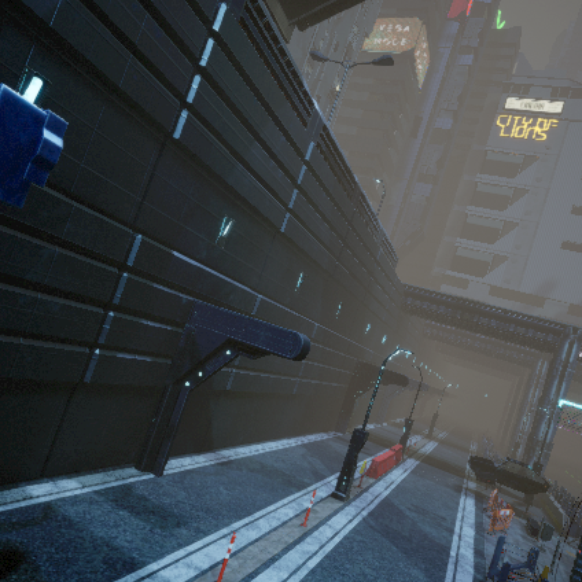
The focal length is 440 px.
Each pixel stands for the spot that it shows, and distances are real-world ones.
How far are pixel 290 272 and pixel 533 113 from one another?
251ft

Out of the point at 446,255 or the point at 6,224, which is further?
the point at 446,255

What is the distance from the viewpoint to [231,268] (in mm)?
14350

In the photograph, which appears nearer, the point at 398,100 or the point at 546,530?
the point at 546,530

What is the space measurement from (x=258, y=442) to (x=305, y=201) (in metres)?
10.5

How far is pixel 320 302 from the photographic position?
21420mm

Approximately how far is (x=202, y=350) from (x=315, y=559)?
19.6 feet

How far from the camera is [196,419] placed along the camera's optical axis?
577 inches

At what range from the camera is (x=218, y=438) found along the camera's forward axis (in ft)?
53.0

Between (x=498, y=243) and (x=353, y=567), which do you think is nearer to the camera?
(x=353, y=567)

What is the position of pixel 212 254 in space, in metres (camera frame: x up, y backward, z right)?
(1.03, -13.35, -2.28)

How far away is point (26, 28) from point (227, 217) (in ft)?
21.1

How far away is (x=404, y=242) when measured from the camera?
7351 centimetres

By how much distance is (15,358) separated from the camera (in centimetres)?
869

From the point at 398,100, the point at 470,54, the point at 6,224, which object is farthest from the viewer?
the point at 470,54

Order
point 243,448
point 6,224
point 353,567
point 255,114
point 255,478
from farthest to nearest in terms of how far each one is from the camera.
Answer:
point 243,448
point 255,478
point 255,114
point 353,567
point 6,224

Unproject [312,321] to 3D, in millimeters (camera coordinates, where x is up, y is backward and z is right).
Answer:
(-1507, -20635, 1062)

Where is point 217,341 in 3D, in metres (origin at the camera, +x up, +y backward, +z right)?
(-1.40, -12.08, -1.95)

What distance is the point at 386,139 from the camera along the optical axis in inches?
2703

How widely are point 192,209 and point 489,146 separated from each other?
256ft

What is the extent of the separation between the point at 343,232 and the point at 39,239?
48.0 feet

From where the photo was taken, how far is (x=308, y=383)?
2204 centimetres

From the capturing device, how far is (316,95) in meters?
45.8
